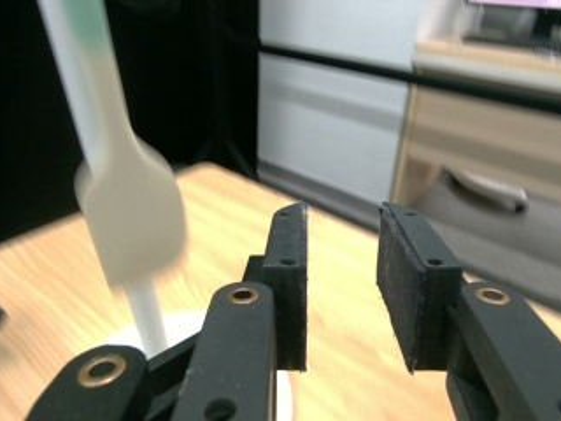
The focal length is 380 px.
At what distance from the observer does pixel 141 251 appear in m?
0.247

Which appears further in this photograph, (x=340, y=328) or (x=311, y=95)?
(x=311, y=95)

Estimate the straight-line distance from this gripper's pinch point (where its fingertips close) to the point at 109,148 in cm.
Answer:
14.7

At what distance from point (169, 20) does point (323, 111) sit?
0.717m

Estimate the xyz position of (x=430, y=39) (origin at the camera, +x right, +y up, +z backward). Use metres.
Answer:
(0.560, 0.639, -1.375)

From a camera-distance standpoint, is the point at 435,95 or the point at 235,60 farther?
the point at 235,60

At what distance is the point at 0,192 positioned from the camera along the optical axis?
52.54 inches

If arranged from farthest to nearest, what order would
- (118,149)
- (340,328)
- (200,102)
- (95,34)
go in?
1. (200,102)
2. (340,328)
3. (118,149)
4. (95,34)

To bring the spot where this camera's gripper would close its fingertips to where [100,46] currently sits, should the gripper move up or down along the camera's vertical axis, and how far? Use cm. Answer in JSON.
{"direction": "up", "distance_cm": 8.1}

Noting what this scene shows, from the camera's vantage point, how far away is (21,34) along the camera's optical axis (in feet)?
3.949

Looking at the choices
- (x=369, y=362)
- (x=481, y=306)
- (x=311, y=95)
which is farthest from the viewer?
(x=311, y=95)

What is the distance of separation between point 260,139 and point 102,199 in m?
1.833

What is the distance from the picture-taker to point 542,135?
3.935 feet

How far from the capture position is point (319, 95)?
5.446 feet

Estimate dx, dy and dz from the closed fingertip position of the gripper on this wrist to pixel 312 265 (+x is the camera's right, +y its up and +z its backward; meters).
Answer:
(0.027, -0.068, -0.403)

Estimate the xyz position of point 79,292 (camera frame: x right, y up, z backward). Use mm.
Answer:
(-239, -98, -476)

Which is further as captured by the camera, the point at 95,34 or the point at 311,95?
the point at 311,95

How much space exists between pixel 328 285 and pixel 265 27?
150.6 cm

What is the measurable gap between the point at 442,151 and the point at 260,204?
1068mm

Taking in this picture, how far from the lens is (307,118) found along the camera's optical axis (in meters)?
1.756

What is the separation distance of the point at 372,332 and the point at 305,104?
4.759 ft

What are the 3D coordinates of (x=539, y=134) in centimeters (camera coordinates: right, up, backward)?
(86.7, 25.6, -120.4)

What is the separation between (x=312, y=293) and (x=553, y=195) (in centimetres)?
120.9

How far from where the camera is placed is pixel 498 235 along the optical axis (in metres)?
1.634

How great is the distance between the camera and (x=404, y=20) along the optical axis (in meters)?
1.289

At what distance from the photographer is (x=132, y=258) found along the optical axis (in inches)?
9.76

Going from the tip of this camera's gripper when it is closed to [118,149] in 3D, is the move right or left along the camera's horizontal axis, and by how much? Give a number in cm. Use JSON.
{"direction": "left", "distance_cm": 10.3}
